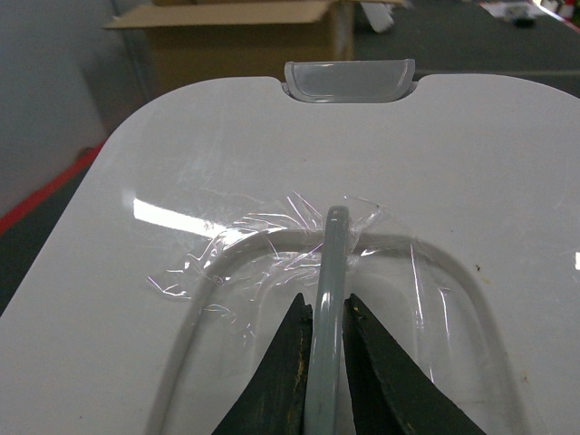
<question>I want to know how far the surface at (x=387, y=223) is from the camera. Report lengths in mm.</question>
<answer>It's roughly 135 millimeters from the lens.</answer>
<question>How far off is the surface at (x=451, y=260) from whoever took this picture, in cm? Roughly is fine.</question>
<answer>Somewhere near 12 centimeters.</answer>
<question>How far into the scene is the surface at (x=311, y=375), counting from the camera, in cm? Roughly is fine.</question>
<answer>About 7 centimeters from the camera.</answer>
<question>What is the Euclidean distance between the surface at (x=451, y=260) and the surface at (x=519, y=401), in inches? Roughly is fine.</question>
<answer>My estimate is 2 inches.</answer>
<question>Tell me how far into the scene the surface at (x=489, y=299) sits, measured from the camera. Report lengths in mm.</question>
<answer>Looks like 113 millimeters.</answer>
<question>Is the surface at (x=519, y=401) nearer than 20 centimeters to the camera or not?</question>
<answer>Yep</answer>
